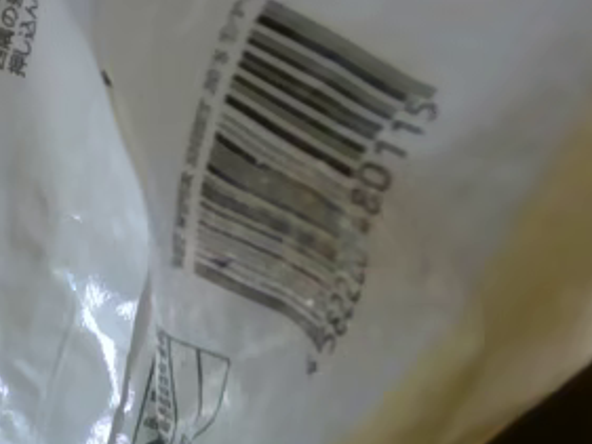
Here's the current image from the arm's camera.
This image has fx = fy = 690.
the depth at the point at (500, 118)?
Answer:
Around 2.9 inches.
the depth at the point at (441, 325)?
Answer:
Around 2.9 inches.
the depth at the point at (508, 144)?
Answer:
Around 2.8 inches.
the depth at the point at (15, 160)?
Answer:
Around 4.4 inches.
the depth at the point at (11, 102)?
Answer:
Around 4.4 inches.
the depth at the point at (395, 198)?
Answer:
Around 2.9 inches.
